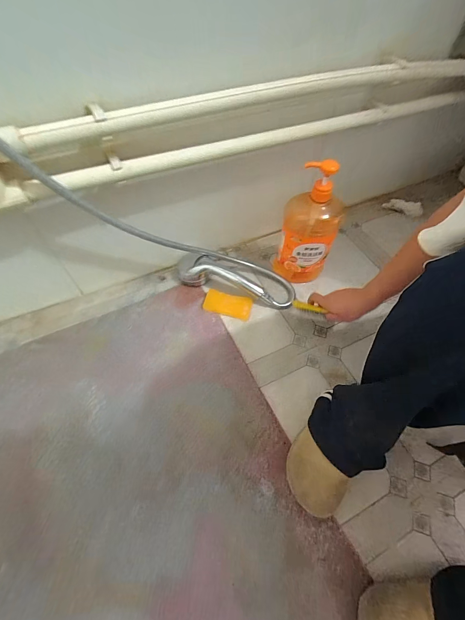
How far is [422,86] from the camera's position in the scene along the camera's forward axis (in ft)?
1.987

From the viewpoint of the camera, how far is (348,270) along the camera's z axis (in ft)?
2.286

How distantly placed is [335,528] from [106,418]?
0.420 m

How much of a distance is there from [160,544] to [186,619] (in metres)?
0.091

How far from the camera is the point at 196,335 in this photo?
0.586 meters

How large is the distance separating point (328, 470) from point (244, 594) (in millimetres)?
206

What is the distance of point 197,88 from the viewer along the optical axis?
1.738 ft

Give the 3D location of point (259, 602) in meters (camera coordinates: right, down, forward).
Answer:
(0.037, 0.409, 0.360)

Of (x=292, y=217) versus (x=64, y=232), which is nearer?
(x=64, y=232)

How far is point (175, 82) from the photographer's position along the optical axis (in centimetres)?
51.8

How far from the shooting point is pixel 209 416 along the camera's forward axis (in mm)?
494

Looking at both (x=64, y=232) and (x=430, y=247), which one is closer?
(x=430, y=247)

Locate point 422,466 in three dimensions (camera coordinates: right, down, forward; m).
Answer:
(0.329, 0.272, 0.457)

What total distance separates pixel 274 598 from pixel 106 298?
24.60 inches

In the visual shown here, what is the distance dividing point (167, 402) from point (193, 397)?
0.049m

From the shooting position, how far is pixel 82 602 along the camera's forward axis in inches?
13.91

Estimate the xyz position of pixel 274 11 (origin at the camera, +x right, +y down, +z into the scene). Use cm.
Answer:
(5.2, -36.8, 36.0)

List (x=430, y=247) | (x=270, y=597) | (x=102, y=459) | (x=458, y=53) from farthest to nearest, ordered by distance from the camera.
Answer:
1. (x=458, y=53)
2. (x=102, y=459)
3. (x=270, y=597)
4. (x=430, y=247)

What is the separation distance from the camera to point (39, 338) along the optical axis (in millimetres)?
572

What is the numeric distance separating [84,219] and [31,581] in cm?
55.7

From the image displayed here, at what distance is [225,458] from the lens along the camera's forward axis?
0.455 metres

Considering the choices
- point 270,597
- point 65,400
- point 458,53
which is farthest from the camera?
point 458,53

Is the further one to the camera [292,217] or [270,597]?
[292,217]
